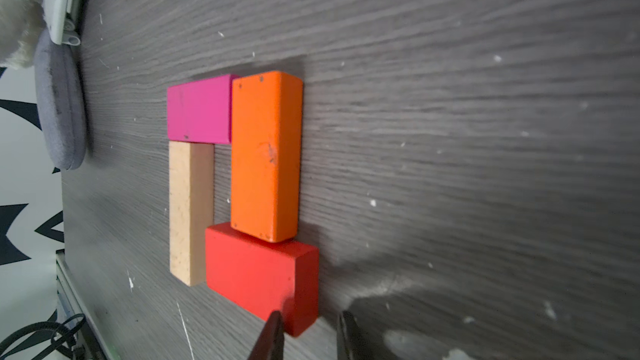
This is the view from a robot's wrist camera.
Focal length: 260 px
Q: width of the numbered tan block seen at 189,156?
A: 2.6 centimeters
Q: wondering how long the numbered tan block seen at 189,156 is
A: 7.3 centimeters
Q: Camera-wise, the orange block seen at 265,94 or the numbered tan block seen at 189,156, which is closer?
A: the orange block
